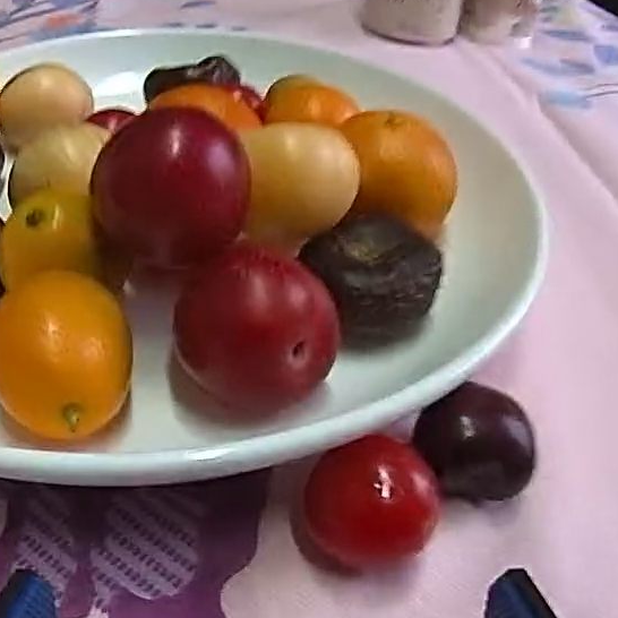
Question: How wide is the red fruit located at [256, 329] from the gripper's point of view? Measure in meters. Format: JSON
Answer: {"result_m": 0.038}

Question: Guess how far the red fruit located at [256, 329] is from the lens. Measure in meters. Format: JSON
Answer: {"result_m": 0.153}

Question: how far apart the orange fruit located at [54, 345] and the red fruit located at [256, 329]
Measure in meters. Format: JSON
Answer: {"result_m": 0.044}

